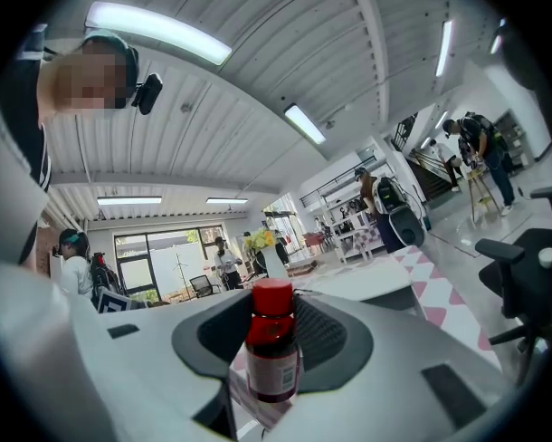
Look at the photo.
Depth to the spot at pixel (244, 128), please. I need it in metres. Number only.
1.97
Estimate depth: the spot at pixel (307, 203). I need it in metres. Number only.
5.77
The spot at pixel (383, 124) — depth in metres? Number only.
2.62
